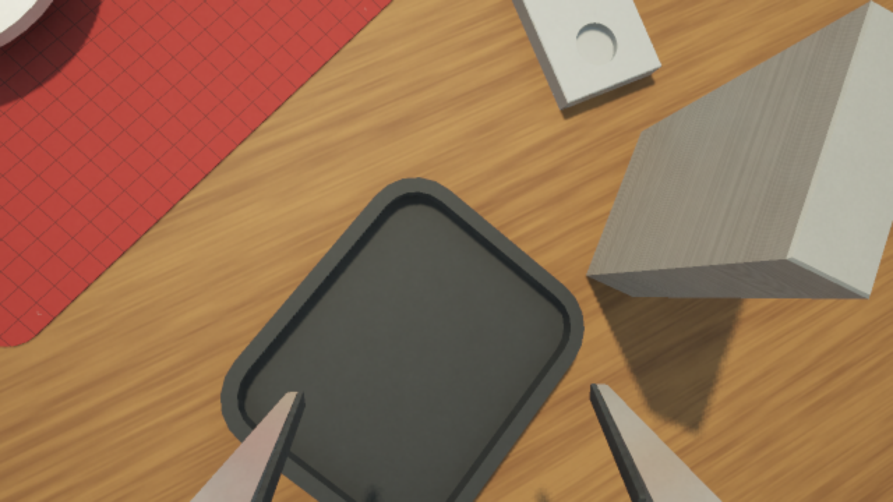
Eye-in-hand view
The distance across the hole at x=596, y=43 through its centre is 2.0 cm.
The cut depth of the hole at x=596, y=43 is 0.4 cm.
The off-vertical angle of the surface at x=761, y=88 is 0 degrees.
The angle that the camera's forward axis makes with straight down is 11 degrees.
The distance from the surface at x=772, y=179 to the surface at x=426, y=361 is 14.2 cm.
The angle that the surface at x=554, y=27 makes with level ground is 0 degrees.
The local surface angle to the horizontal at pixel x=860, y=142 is 0 degrees.
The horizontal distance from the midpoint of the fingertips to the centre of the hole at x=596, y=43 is 16.1 cm.
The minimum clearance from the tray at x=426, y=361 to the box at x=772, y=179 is 1.4 cm.
